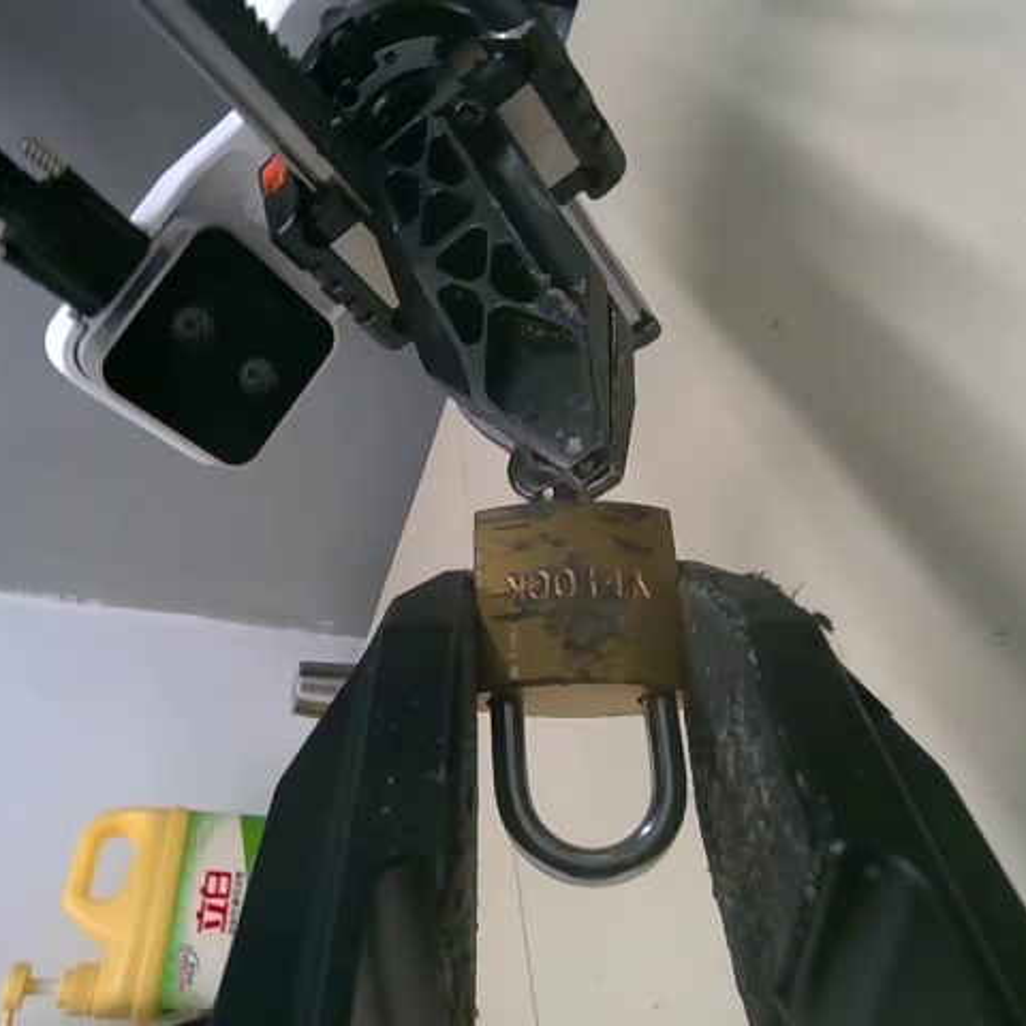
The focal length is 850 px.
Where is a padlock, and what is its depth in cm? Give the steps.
Position in the image: (578, 578)
Edge pixels: (573, 500), (597, 882)
Apparent size = sqrt((597 - 573)**2 + (882 - 500)**2) = 383 px
Physical size ~ 4.2 cm
Depth = focal length * physical size / apparent size = 850 * 4.2 / 383 = 9.3 cm
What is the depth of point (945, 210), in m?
0.18
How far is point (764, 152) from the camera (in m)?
0.25
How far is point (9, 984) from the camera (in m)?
0.45
